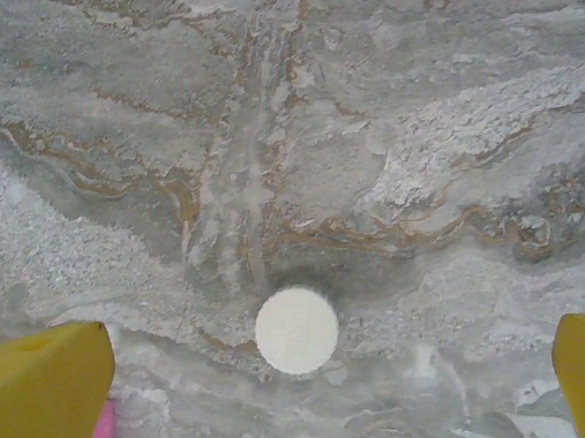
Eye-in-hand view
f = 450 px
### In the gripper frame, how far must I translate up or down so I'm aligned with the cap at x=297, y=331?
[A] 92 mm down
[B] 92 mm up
A

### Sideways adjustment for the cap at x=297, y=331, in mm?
16 mm to the left.

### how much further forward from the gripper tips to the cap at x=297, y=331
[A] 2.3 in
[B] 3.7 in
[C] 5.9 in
B

